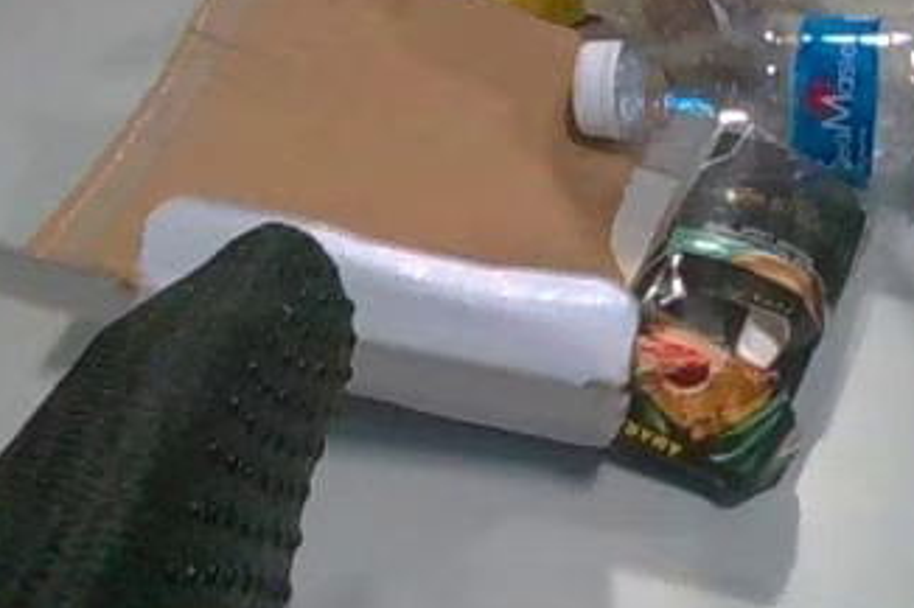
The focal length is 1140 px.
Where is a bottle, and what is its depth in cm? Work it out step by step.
Position in the image: (862, 91)
Edges: (842, 177), (844, 17)
Size in the image = sqrt((844 - 842)^2 + (177 - 17)^2) = 160 px
True size: about 4.2 cm
Distance from the camera = focal length * true size / size in the image = 1140 * 4.2 / 160 = 29.9 cm
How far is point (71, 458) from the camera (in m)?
0.065
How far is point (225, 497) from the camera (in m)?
0.074
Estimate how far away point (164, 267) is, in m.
0.203
